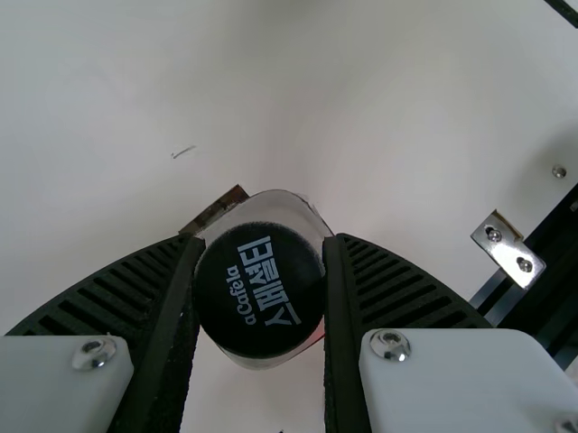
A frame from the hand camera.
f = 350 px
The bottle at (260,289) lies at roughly 10.4 centimetres from the camera.
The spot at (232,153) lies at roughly 33.3 centimetres from the camera.
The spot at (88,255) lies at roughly 30.8 centimetres from the camera.
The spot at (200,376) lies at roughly 29.4 centimetres from the camera.
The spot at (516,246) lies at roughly 33.2 centimetres from the camera.
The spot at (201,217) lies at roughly 32.0 centimetres from the camera.
